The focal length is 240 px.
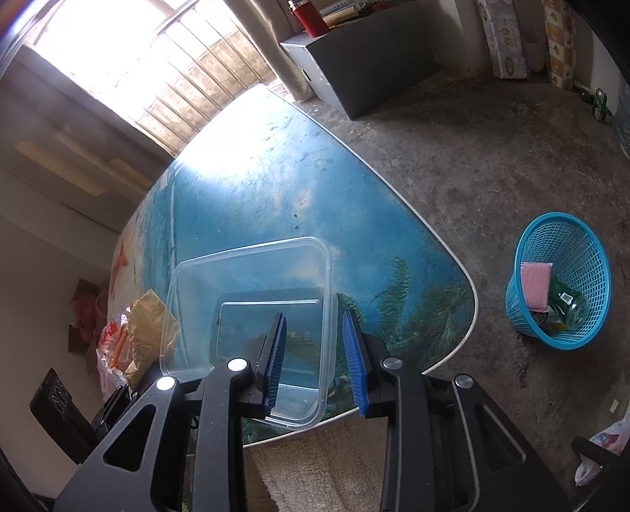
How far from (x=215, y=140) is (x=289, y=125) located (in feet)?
0.614

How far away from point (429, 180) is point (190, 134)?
2.161 metres

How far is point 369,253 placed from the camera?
6.62 inches

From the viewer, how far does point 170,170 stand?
462mm

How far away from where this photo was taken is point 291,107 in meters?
0.297

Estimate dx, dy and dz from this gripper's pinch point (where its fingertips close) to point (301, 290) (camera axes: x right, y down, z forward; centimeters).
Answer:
(-0.9, -1.4, 5.5)

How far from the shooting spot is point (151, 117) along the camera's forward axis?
5.034 feet

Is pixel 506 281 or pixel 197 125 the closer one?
pixel 506 281

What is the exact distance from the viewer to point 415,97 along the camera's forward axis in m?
0.799

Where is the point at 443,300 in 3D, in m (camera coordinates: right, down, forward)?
(0.081, 0.025, 0.133)

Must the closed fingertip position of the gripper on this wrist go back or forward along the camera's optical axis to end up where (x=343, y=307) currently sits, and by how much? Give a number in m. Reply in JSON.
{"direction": "forward", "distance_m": 0.034}

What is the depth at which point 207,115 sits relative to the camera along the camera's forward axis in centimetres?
177.4

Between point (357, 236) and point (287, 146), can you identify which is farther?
point (287, 146)

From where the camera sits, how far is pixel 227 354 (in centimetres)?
19.7

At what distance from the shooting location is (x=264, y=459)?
6.20 inches

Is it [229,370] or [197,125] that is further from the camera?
[197,125]

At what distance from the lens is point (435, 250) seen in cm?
14.5

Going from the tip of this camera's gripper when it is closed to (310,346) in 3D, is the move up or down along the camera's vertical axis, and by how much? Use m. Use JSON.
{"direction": "down", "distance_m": 0.025}

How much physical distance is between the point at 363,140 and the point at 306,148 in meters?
0.727

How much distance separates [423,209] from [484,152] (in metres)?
0.321

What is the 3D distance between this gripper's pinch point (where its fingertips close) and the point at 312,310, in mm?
45

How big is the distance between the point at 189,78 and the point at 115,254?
180.9cm

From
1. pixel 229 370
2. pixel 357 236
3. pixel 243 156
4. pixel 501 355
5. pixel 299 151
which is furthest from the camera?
pixel 501 355

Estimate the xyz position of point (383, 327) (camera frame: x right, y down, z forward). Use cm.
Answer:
(4.6, 4.3, 14.6)

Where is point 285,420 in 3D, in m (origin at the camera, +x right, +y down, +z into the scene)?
(-0.020, 0.118, 0.151)

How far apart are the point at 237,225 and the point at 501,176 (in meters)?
0.751

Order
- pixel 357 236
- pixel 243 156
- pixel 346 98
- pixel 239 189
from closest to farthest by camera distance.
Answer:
pixel 357 236
pixel 239 189
pixel 243 156
pixel 346 98
